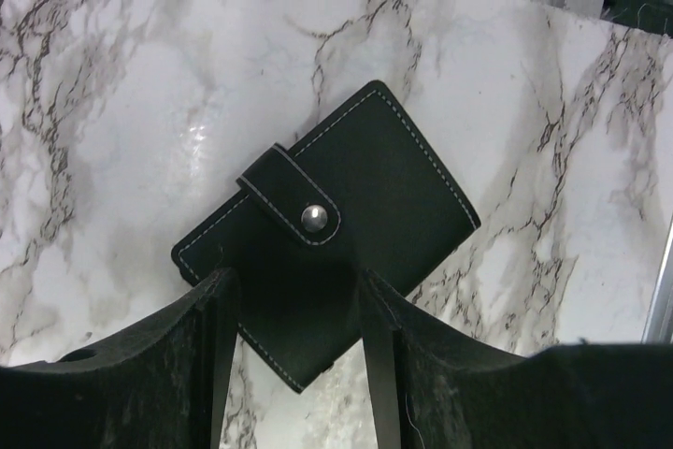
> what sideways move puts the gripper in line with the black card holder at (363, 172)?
right: 2.5 centimetres
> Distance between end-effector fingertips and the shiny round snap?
2.4 centimetres
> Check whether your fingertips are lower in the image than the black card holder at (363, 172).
yes
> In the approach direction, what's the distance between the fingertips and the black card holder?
3.4 centimetres
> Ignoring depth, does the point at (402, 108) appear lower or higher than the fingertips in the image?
higher
